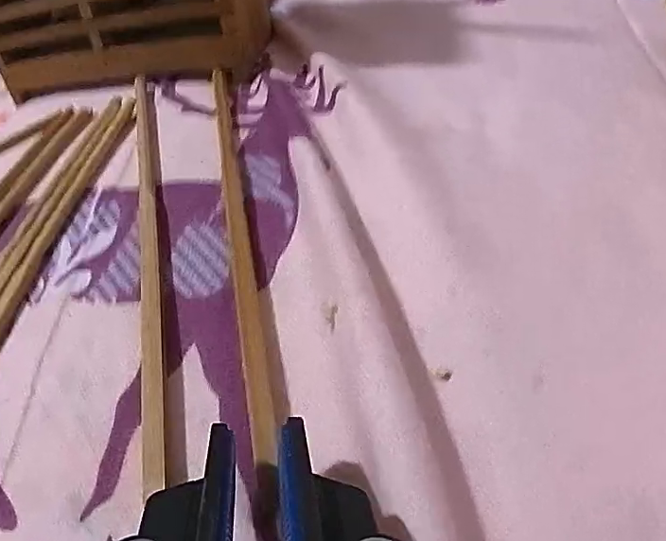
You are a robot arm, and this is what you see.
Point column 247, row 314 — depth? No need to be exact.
6 in

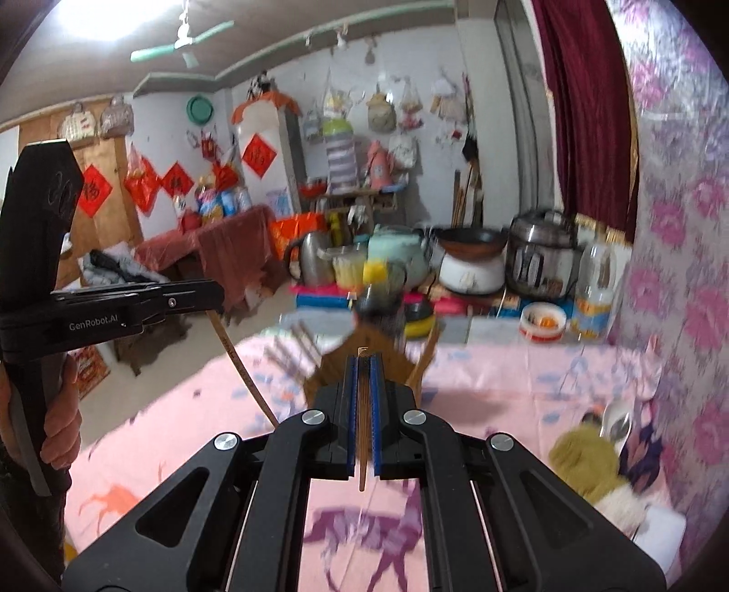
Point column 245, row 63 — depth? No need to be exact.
71 in

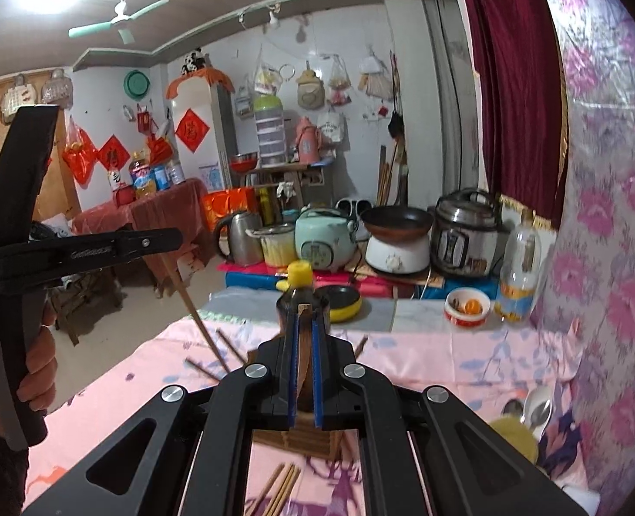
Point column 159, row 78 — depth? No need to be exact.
85 in

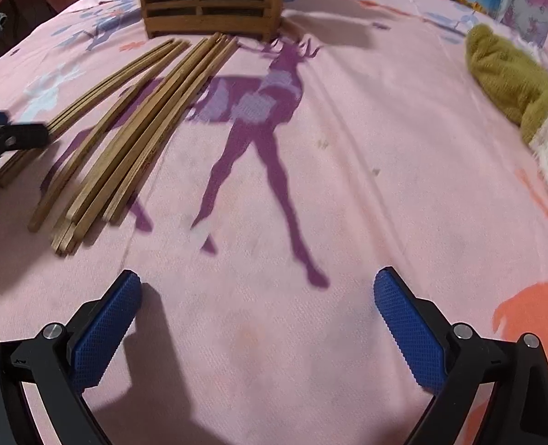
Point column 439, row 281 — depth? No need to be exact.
5 in

